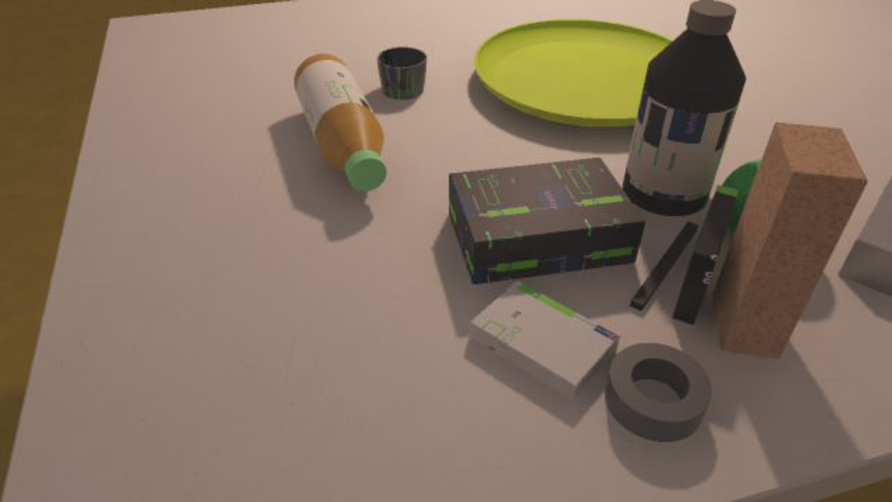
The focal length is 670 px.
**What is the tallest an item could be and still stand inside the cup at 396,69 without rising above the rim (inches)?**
Roughly 1.1 inches.

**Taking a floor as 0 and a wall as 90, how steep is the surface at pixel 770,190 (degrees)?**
Roughly 90 degrees.

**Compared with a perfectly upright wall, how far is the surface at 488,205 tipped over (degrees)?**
Roughly 90 degrees.

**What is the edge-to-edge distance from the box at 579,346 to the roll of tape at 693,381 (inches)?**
Roughly 0.3 inches.

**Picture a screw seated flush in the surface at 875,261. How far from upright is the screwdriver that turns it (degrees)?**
Roughly 90 degrees.

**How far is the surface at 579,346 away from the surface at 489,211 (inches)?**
Roughly 4.6 inches.

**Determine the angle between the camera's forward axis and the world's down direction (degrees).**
Roughly 50 degrees.

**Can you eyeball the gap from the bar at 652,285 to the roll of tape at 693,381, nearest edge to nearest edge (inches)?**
Roughly 1.8 inches.

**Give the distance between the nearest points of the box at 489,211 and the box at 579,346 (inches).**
Roughly 0.6 inches.

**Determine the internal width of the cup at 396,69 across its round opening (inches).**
Roughly 1.8 inches.

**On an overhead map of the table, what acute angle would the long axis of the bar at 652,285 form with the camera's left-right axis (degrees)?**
Roughly 54 degrees.

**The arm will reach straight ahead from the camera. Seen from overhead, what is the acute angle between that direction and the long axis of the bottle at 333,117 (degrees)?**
Roughly 20 degrees.

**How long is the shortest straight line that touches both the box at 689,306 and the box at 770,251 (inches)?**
Roughly 0.2 inches.

